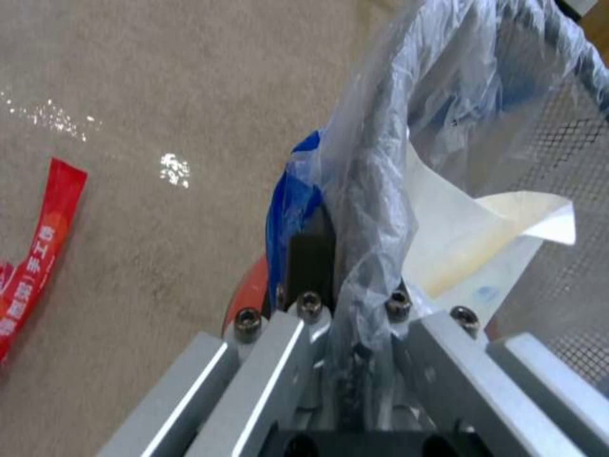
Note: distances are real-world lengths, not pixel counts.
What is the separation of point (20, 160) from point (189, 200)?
0.703 ft

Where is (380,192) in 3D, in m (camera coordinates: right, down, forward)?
(0.024, -0.008, 0.098)

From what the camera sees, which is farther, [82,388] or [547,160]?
[82,388]

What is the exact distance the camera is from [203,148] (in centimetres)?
51.8

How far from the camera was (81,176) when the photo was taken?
0.411 meters

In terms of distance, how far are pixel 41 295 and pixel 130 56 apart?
320mm

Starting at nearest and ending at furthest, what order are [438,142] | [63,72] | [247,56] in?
[438,142]
[63,72]
[247,56]

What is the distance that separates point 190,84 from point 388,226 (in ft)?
1.778

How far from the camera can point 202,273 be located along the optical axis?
17.75 inches

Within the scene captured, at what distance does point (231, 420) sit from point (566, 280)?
0.682 ft

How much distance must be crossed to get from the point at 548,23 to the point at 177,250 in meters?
0.435

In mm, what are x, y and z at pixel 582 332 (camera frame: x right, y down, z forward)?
(167, 48, 185)

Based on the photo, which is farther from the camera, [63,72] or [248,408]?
[63,72]

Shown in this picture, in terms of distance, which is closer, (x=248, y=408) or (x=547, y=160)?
(x=248, y=408)

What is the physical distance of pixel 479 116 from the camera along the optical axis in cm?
16.8

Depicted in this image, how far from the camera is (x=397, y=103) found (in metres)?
0.102

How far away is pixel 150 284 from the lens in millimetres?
420

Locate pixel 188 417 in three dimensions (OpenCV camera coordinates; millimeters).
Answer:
(-25, 31, 67)

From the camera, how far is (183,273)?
0.440 meters

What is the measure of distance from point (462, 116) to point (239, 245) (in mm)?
376

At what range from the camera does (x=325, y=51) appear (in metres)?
0.723

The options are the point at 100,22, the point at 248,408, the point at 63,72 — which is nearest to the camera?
the point at 248,408

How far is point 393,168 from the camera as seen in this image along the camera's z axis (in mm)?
100
